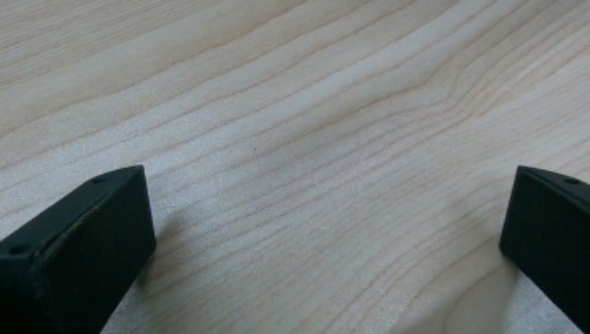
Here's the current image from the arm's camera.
camera depth of the spot at <295, 92> ... 12 cm
camera range to the spot at <442, 7> ... 14 cm
the spot at <181, 72> to the spot at <82, 5> straight line ... 5 cm
farthest of the spot at <472, 323> and the spot at <181, 72> ... the spot at <181, 72>
spatial distance the spot at <472, 323> to the spot at <403, 311> ... 2 cm
